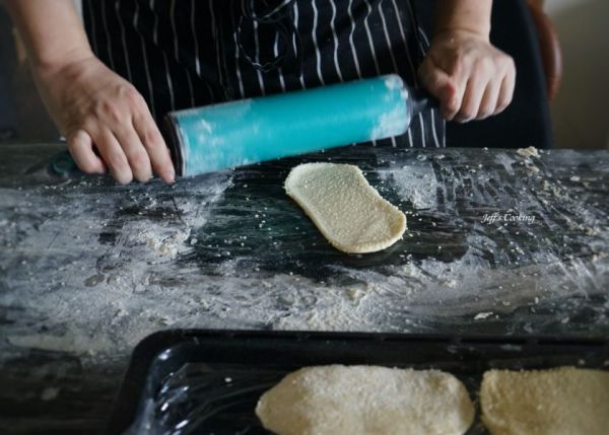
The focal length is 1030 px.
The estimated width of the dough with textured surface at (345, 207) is 6.5 cm.
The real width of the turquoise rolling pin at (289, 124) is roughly 5.8 cm.
